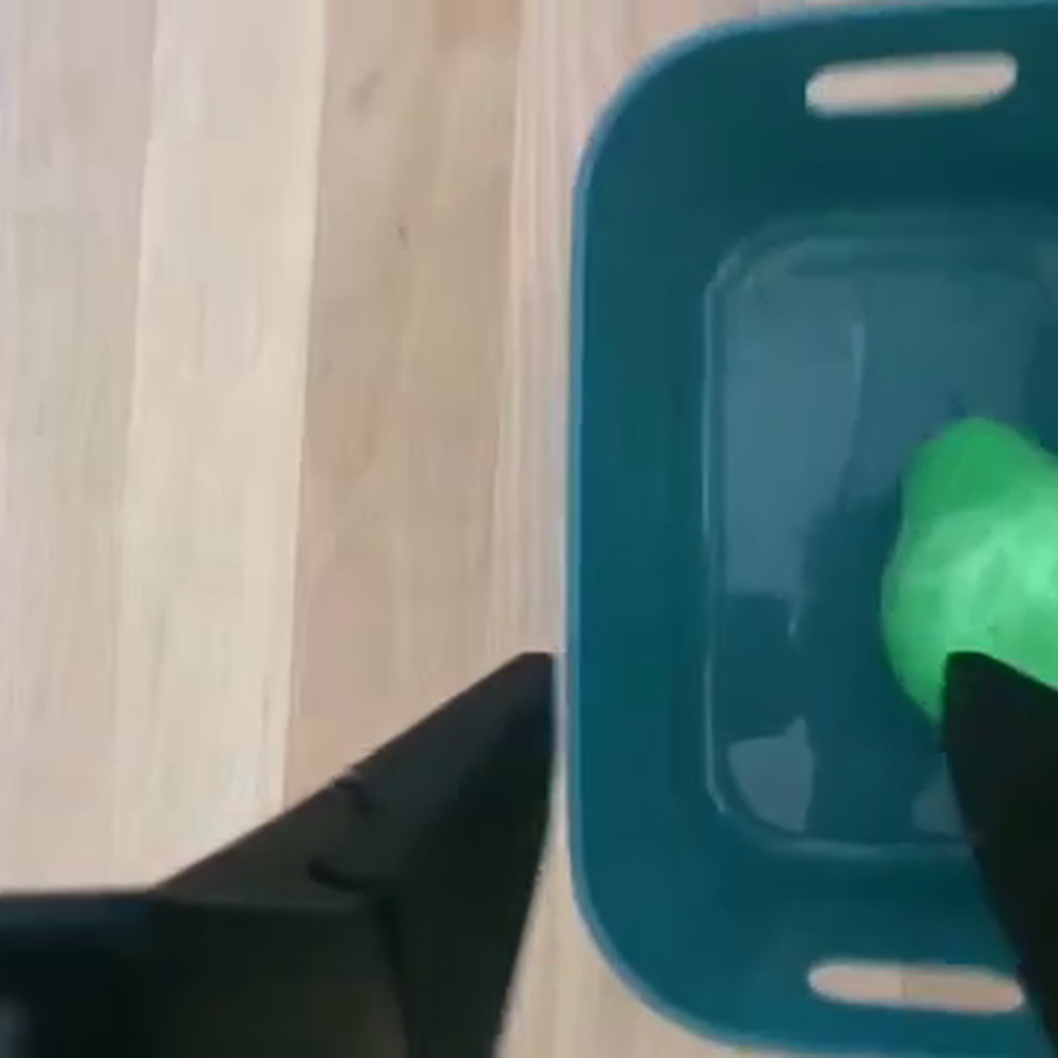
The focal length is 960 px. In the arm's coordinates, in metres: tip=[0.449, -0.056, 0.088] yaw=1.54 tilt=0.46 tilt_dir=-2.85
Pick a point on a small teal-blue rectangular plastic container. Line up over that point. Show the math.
Small teal-blue rectangular plastic container: at (639, 468)
Where the gripper would land: (787, 669)
Gap right in the picture ≈ -0.024 m
Gap up in the picture ≈ 0.037 m
Picture right, in the arm's axes = (cos(yaw), sin(yaw)) = (cos(1.54), sin(1.54)) = (0.031, 1.000)
Picture up, in the arm's axes = (-sin(yaw), cos(yaw)) = (-1.000, 0.031)
Move = gap right × picture right + gap up × picture up = -0.024 × (0.031, 1.000) + 0.037 × (-1.000, 0.031) = (-0.038, -0.023) m
Target = tip + move = (0.449, -0.056) + (-0.038, -0.023) = (0.411, -0.079) m
Length of the move = √((-0.038)² + (-0.023)²) = 0.044 m
Lined up before moving (within 0.02 m)? 0.044 ≥ 0.02, so no
